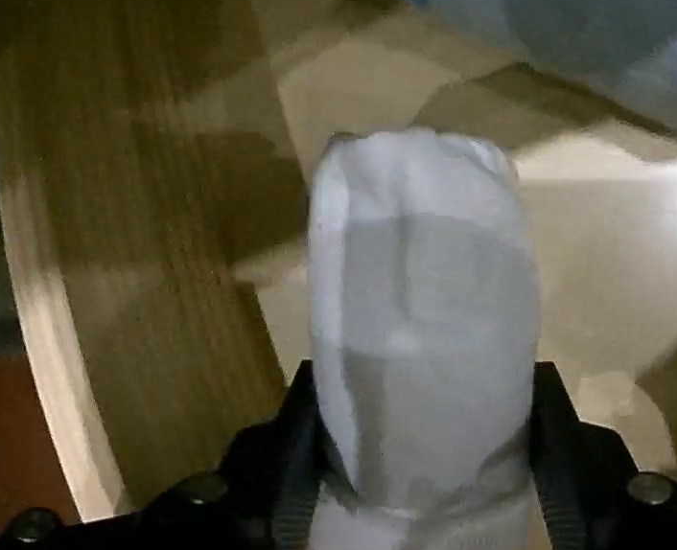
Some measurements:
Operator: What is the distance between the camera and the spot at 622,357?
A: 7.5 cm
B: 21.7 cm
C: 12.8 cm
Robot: C: 12.8 cm
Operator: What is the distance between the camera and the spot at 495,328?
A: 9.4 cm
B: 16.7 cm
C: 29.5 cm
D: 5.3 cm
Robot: A: 9.4 cm
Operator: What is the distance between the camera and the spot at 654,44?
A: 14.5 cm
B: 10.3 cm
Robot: B: 10.3 cm
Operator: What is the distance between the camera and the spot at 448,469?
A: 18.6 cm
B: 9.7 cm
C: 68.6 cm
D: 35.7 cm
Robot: B: 9.7 cm
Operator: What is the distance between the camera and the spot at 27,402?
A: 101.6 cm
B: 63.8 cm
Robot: B: 63.8 cm
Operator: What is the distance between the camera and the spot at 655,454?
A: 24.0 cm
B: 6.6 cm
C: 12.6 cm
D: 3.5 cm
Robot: C: 12.6 cm
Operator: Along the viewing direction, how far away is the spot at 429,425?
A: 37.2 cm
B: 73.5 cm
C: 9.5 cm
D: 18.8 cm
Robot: C: 9.5 cm
